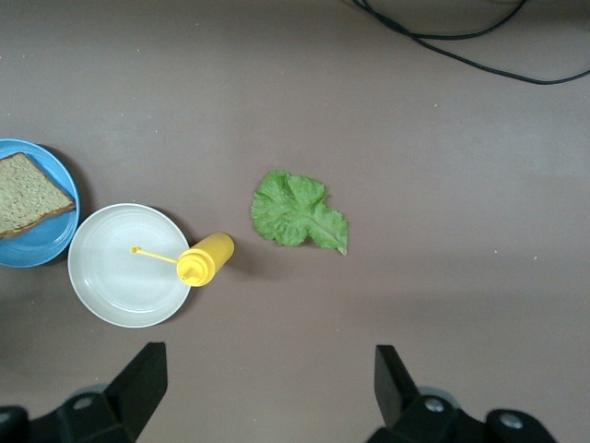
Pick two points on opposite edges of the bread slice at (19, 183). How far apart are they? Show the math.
Real size ≈ 11.2 cm
Endpoints: (7, 157), (39, 224)
Size in the image = sqrt((39 - 7)^2 + (224 - 157)^2) = 74 px
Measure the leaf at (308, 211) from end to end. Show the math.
Real size ≈ 14.2 cm
Endpoints: (252, 203), (343, 216)
Size in the image = sqrt((343 - 252)^2 + (216 - 203)^2) = 92 px
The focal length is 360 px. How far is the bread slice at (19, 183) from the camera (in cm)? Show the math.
Depth = focal length * real size / size in the image = 360 * 11.2 / 74 = 54.5 cm
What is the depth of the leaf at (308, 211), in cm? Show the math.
Depth = focal length * real size / size in the image = 360 * 14.2 / 92 = 55.6 cm
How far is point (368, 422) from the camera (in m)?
0.604
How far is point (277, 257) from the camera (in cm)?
57.4
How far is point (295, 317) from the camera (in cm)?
58.4
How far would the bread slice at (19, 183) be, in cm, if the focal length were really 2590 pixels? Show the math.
Depth = focal length * real size / size in the image = 2590 * 11.2 / 74 = 392.0 cm
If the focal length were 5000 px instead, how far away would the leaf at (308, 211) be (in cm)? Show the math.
Depth = focal length * real size / size in the image = 5000 * 14.2 / 92 = 771.7 cm
